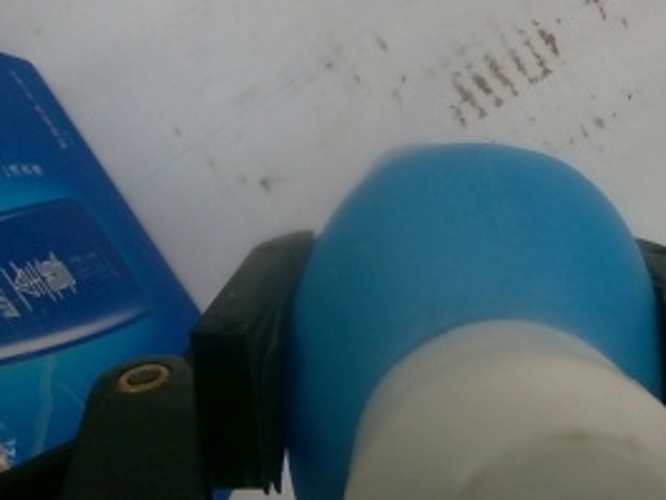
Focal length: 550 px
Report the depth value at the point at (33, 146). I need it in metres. Maybe 0.278 m.
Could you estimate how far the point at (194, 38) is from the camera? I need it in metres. Its depth is about 0.314 m.
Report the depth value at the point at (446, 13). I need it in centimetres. About 29.7 cm.
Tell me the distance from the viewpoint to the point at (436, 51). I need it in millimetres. Close to 301 mm.
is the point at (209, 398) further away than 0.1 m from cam nope
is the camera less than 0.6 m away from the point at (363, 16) yep
